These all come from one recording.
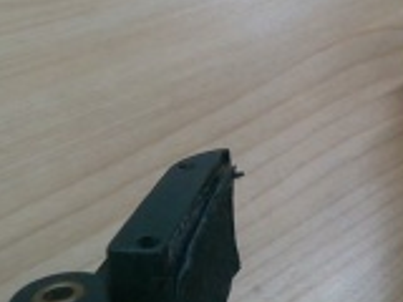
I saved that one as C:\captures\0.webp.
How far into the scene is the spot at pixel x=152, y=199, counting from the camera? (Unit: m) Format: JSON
{"result_m": 0.084}

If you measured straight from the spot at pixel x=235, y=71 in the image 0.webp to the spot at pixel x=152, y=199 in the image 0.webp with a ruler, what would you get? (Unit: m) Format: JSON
{"result_m": 0.143}

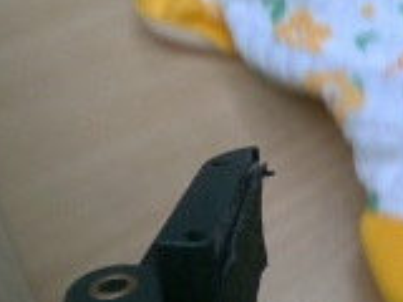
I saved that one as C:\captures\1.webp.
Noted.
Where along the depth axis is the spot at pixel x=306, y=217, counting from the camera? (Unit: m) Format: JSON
{"result_m": 0.216}

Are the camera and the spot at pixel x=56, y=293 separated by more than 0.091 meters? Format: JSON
{"result": true}

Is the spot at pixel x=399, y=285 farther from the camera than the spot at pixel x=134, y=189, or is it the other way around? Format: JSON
{"result": "spot at pixel x=134, y=189"}

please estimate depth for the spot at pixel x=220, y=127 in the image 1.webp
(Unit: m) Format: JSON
{"result_m": 0.252}

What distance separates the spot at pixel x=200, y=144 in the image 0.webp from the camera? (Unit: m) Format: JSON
{"result_m": 0.202}

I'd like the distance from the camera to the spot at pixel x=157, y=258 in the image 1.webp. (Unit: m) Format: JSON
{"result_m": 0.074}

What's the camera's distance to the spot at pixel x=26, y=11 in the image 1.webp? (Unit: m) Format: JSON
{"result_m": 0.323}

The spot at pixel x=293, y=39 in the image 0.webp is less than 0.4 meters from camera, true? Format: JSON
{"result": true}

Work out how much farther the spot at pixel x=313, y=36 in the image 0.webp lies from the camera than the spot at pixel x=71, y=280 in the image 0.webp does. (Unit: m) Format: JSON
{"result_m": 0.155}

